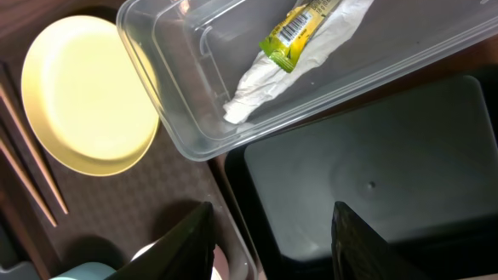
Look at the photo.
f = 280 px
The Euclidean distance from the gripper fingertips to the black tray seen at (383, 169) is 9.0 in.
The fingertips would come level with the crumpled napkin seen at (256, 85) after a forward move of 7.7 in.
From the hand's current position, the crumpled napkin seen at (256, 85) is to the left.
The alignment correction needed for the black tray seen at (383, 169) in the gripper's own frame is 4.6 in to the right and 3.6 in down.
